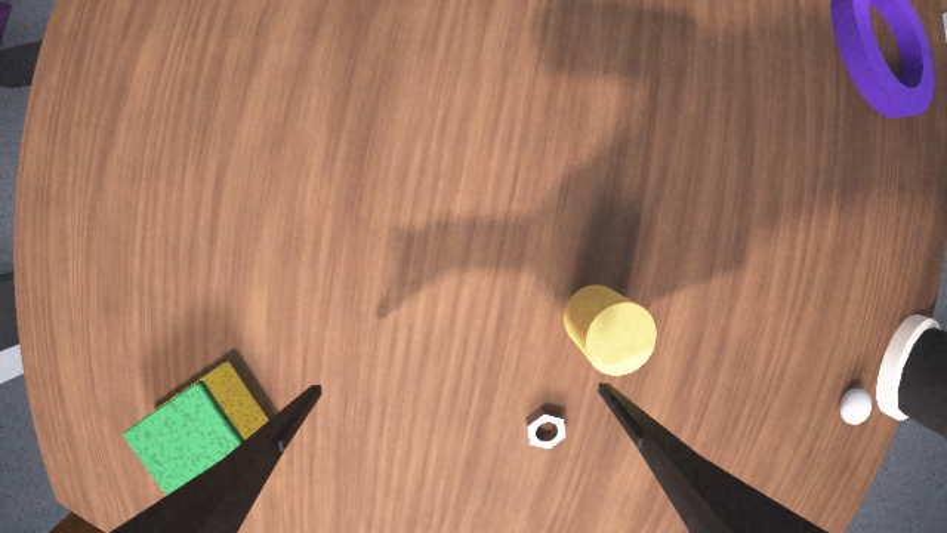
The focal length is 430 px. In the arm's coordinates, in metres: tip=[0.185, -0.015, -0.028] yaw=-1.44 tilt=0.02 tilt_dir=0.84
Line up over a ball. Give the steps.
Ball: at (855, 406)
Spot straight below the gripper: (460, 343)
Offset right in the picture ≈ 0.279 m
Offset up in the picture ≈ -0.059 m
Picture right, in the arm's axes = (cos(yaw), sin(yaw)) = (cos(-1.44), sin(-1.44)) = (0.130, -0.991)
Picture up, in the arm's axes = (-sin(yaw), cos(yaw)) = (0.991, 0.130)
Move = offset right × picture right + offset up × picture up = 0.279 × (0.130, -0.991) + (-0.059) × (0.991, 0.130) = (-0.022, -0.284) m
Target = tip + move = (0.185, -0.015) + (-0.022, -0.284) = (0.163, -0.299) m
Distance to move = √((-0.022)² + (-0.284)²) = 0.285 m
Lined up before the move (within 0.02 m)? 0.285 ≥ 0.02, so no
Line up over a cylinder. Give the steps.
Cylinder: at (610, 329)
Spot straight below the gripper: (460, 343)
Offset right in the picture ≈ 0.063 m
Offset up in the picture ≈ 0.019 m
Picture right, in the arm's axes = (cos(yaw), sin(yaw)) = (cos(-1.44), sin(-1.44)) = (0.130, -0.991)
Picture up, in the arm's axes = (-sin(yaw), cos(yaw)) = (0.991, 0.130)
Move = offset right × picture right + offset up × picture up = 0.063 × (0.130, -0.991) + 0.019 × (0.991, 0.130) = (0.027, -0.060) m
Target = tip + move = (0.185, -0.015) + (0.027, -0.060) = (0.212, -0.075) m
Distance to move = √(0.027² + (-0.060)²) = 0.066 m
Lined up before the move (within 0.02 m)? 0.066 ≥ 0.02, so no
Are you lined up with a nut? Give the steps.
Nut: at (548, 436)
Spot straight below the gripper: (460, 343)
Offset right in the picture ≈ 0.047 m
Offset up in the picture ≈ -0.053 m
Picture right, in the arm's axes = (cos(yaw), sin(yaw)) = (cos(-1.44), sin(-1.44)) = (0.130, -0.991)
Picture up, in the arm's axes = (-sin(yaw), cos(yaw)) = (0.991, 0.130)
Move = offset right × picture right + offset up × picture up = 0.047 × (0.130, -0.991) + (-0.053) × (0.991, 0.130) = (-0.046, -0.053) m
Target = tip + move = (0.185, -0.015) + (-0.046, -0.053) = (0.139, -0.068) m
Distance to move = √((-0.046)² + (-0.053)²) = 0.070 m
Lined up (within 0.02 m)? 0.070 ≥ 0.02, so no
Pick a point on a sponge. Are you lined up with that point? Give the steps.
Sponge: at (196, 428)
Spot straight below the gripper: (460, 343)
Offset right in the picture ≈ -0.142 m
Offset up in the picture ≈ -0.041 m
Picture right, in the arm's axes = (cos(yaw), sin(yaw)) = (cos(-1.44), sin(-1.44)) = (0.130, -0.991)
Picture up, in the arm's axes = (-sin(yaw), cos(yaw)) = (0.991, 0.130)
Move = offset right × picture right + offset up × picture up = -0.142 × (0.130, -0.991) + (-0.041) × (0.991, 0.130) = (-0.059, 0.135) m
Target = tip + move = (0.185, -0.015) + (-0.059, 0.135) = (0.126, 0.120) m
Distance to move = √((-0.059)² + 0.135²) = 0.147 m
Lined up (within 0.02 m)? 0.147 ≥ 0.02, so no
